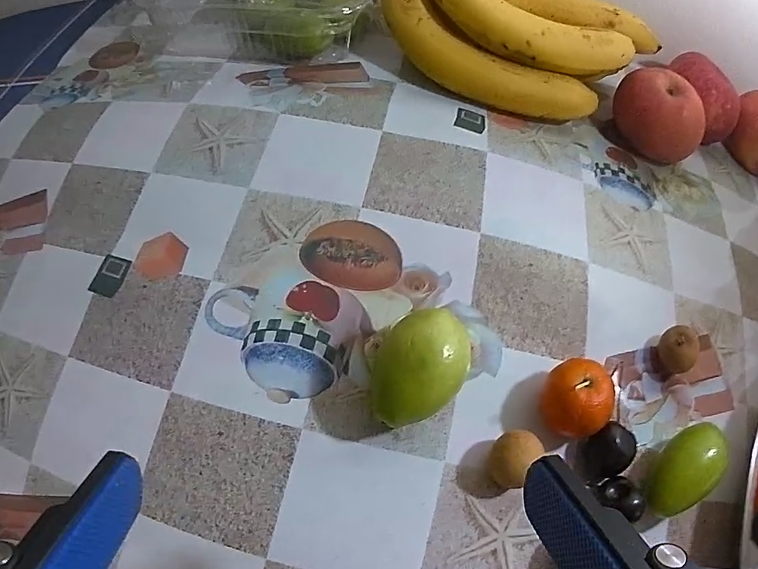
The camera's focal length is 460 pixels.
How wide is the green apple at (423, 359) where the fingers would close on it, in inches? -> Probably around 2.1 in.
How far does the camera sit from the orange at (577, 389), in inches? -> 7.1 in.
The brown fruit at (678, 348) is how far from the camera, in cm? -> I'd estimate 19.4 cm.
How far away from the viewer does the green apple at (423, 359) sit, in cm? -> It's roughly 18.3 cm from the lens.
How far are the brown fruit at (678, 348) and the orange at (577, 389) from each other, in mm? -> Around 78 mm.
